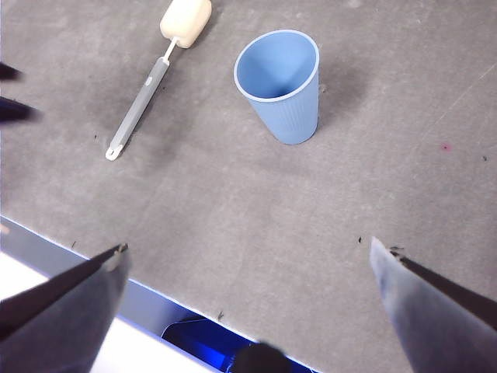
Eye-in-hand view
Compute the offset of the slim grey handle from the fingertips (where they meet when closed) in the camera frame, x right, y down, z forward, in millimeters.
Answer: (-135, -190, 365)
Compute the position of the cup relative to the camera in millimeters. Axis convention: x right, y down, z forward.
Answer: (25, -120, 390)
